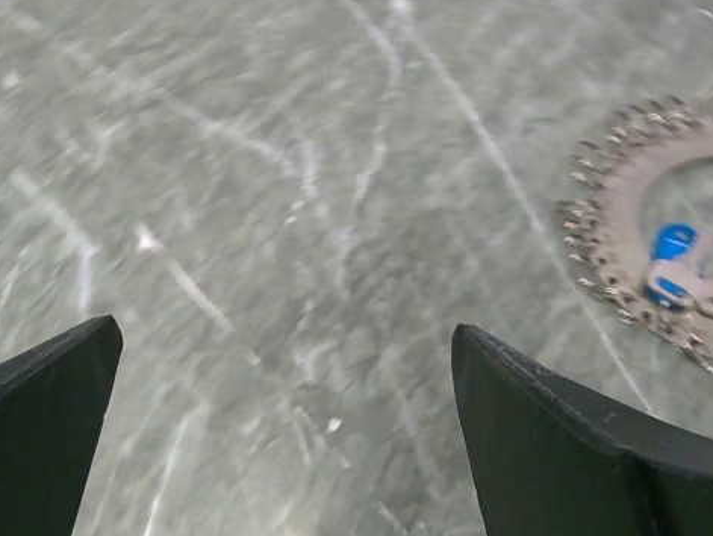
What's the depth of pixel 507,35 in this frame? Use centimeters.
38.4
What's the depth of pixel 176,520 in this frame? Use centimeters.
28.8
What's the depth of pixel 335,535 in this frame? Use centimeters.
27.9
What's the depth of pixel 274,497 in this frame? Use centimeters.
28.8
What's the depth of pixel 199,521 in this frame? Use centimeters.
28.7
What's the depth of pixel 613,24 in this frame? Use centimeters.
37.7
